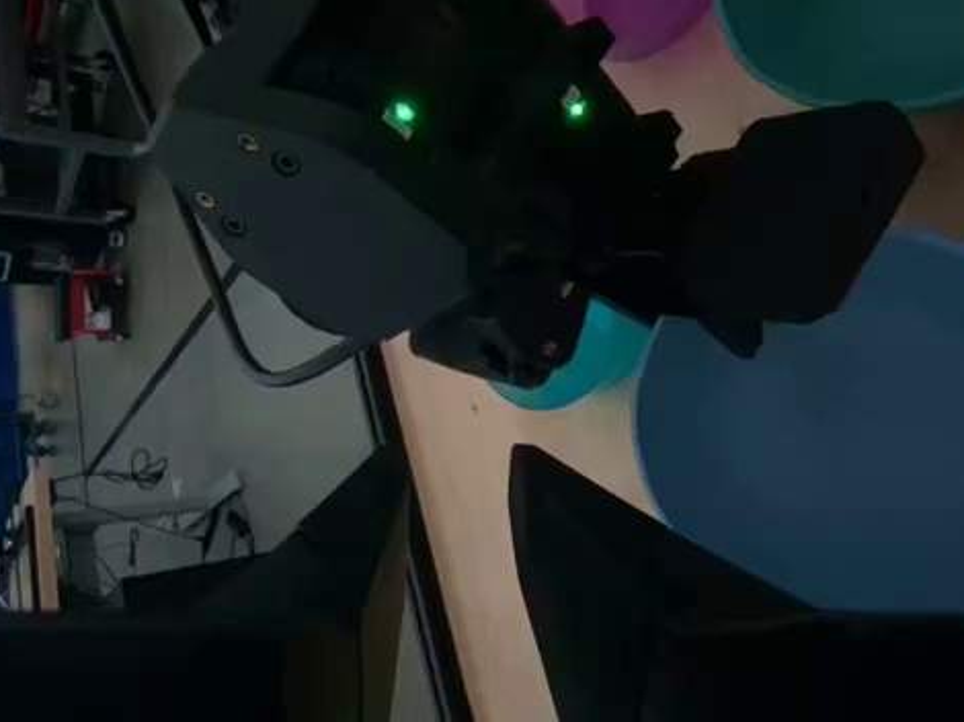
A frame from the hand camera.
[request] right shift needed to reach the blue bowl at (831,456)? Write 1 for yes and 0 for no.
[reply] 1
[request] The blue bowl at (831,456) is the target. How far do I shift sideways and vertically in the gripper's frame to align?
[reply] right 6.7 inches and down 3.2 inches
